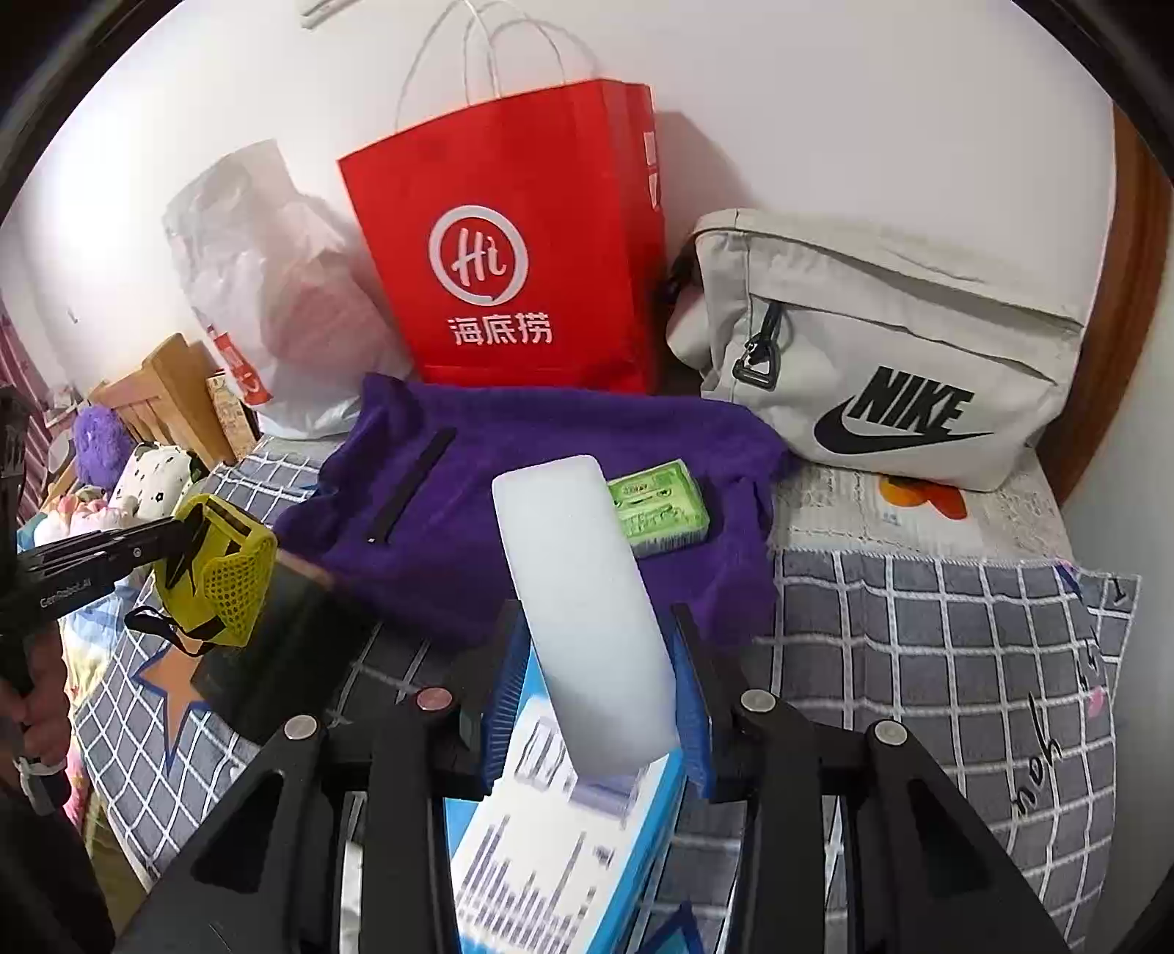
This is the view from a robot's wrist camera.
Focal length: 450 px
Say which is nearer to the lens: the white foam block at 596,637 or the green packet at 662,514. the white foam block
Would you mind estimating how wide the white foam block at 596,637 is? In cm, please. about 3.0 cm
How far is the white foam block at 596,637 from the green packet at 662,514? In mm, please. about 175 mm
